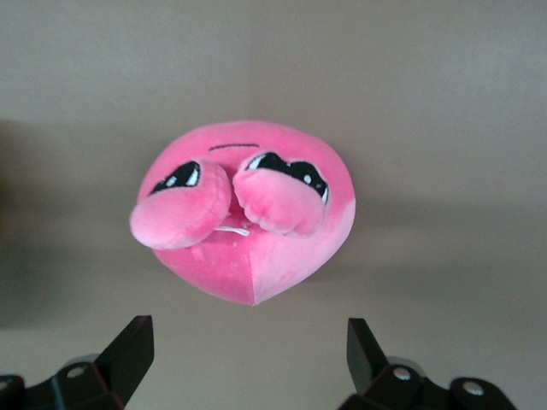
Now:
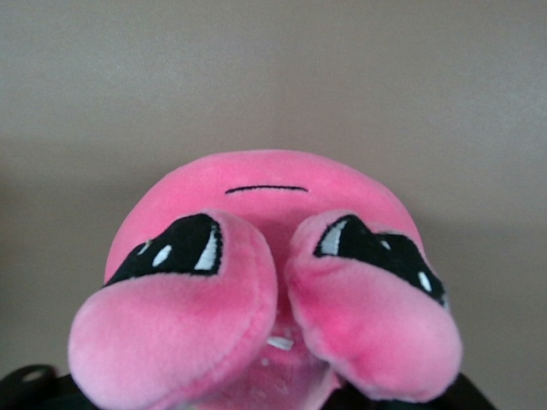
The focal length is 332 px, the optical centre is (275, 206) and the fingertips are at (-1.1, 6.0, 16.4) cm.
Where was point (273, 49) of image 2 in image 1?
[243, 43]
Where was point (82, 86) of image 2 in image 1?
[106, 80]
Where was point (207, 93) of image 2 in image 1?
[198, 80]
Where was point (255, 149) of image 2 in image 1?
[228, 121]
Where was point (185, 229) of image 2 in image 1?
[182, 168]
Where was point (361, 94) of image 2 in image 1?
[310, 73]
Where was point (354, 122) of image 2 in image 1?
[306, 95]
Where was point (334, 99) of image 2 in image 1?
[291, 79]
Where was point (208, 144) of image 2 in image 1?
[201, 118]
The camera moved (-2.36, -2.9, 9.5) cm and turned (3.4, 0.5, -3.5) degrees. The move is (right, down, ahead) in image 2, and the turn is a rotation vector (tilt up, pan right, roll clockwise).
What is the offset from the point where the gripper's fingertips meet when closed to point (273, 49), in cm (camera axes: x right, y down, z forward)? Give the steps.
In image 1: (243, 43)
Lens distortion: small
With the camera's turn undone = (243, 43) rotated by (-3.4, -0.5, 3.5) degrees = (250, 65)
Parallax in x = 250 - 273 = -23 px
Pixels from centre = 250 - 275 = -25 px
Depth = (focal length · move right - pixels from centre · move ahead) / parallax = (332 · (-2.36) - (-25) · 9.5) / (-23) = (-783.52 - (-237.5)) / (-23) = -546.02 / (-23) = 23.7 cm
Right of the camera = (x - centre x) · depth / focal length = (273 - 275) · 23.7 / 332 = -0.1 cm
Down from the camera = (y - centre y) · depth / focal length = (49 - 206) · 23.7 / 332 = -11.2 cm
From the fingertips = (right, down, depth) - fingertips = (-0.1, -11.2, 23.7) - (-1.1, 6.0, 16.4) = (1.0, -17.2, 7.3) cm
Would the fingertips close on that exact spot? no
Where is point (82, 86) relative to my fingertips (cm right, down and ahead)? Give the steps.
In image 1: (106, 80)
Lens distortion: small
With the camera's turn undone = (106, 80) rotated by (-3.4, -0.5, 3.5) degrees = (113, 92)
Parallax in x = 113 - 82 = 31 px
Pixels from centre = 113 - 275 = -162 px
Depth = (focal length · move right - pixels from centre · move ahead) / parallax = (332 · (-2.36) - (-162) · 9.5) / 31 = (-783.52 - (-1539)) / 31 = 755.48 / 31 = 24.4 cm
Right of the camera ≈ -14.4 cm
Down from the camera ≈ -8.9 cm
From the fingertips = (right, down, depth) - fingertips = (-14.4, -8.9, 24.4) - (-1.1, 6.0, 16.4) = (-13.3, -14.9, 8.0) cm
Would the fingertips close on that exact spot? no
